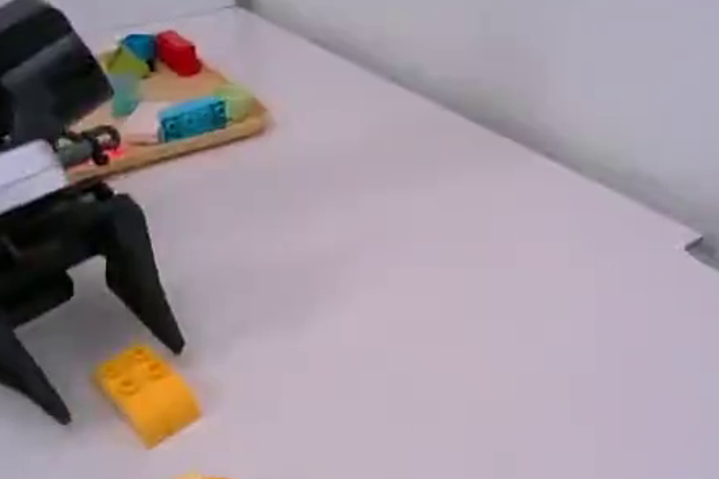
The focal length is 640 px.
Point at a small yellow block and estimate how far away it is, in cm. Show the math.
Pixel: (155, 399)
Endpoints: (122, 412), (173, 372)
Span in pixels = √((173 − 122)² + (412 − 372)²) = 65 px
Physical span ≈ 3.2 cm
Depth = focal length × physical span / span in pixels = 640 × 3.2 / 65 = 31.5 cm
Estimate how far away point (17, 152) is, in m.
0.270
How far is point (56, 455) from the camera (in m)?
0.315
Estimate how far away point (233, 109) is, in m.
0.590
